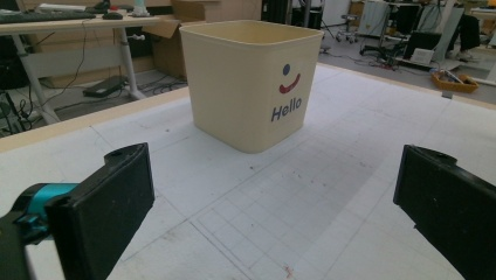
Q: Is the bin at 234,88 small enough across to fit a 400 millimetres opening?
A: yes
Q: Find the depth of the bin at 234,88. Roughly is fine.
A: roughly 32 centimetres
